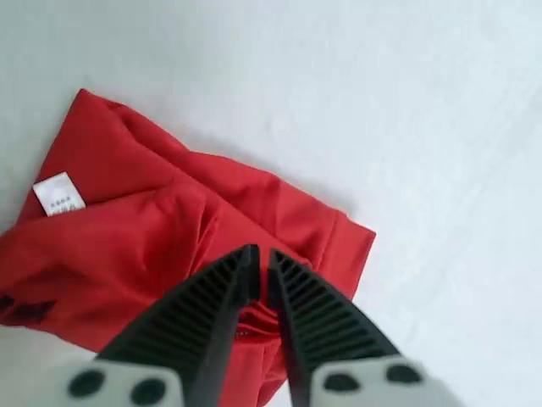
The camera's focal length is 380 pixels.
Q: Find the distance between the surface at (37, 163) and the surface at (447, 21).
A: The actual distance between the surface at (37, 163) and the surface at (447, 21) is close to 220 millimetres.
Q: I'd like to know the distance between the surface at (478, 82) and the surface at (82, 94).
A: Measured in 3D, the distance from the surface at (478, 82) to the surface at (82, 94) is 200 millimetres.
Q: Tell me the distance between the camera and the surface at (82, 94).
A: The distance from the camera to the surface at (82, 94) comes out to 188 millimetres.
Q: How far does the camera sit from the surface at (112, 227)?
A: Measured from the camera, the surface at (112, 227) is 187 millimetres away.
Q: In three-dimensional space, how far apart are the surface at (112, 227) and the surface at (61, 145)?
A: Straight-line distance, the surface at (112, 227) to the surface at (61, 145): 49 millimetres.
